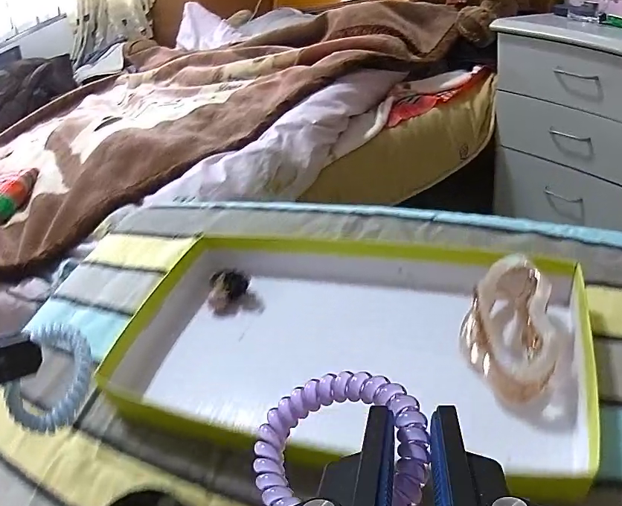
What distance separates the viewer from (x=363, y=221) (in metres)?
0.390

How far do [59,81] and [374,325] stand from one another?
251.9 centimetres

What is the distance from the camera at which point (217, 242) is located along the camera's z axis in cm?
35.6

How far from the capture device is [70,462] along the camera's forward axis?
9.56 inches

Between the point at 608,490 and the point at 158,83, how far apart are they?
5.379 ft

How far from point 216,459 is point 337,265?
0.517 feet

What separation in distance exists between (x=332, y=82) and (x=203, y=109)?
32.2cm

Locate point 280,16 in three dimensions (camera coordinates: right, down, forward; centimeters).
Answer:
(-17.3, -101.5, 179.8)

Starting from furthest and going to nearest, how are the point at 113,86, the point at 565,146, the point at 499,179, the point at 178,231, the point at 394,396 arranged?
the point at 113,86 > the point at 499,179 > the point at 565,146 > the point at 178,231 > the point at 394,396

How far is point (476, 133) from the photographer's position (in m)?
0.980

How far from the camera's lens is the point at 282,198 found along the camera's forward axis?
72.7 centimetres

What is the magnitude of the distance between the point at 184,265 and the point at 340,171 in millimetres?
542

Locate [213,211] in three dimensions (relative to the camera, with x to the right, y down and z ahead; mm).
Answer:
(-99, -43, 459)

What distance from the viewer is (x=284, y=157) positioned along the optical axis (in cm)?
71.6

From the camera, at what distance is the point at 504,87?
91.9 centimetres

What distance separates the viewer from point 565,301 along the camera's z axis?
264 millimetres

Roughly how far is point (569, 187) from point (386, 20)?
1.981 ft

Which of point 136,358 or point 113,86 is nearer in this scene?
point 136,358

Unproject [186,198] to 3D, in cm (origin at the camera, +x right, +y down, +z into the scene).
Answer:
(-18.2, -8.0, 64.6)

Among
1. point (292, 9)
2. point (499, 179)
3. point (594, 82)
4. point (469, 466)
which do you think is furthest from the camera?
point (292, 9)

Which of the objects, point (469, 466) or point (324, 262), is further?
point (324, 262)

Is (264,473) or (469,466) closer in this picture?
(469,466)

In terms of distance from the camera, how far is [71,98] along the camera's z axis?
1661 mm
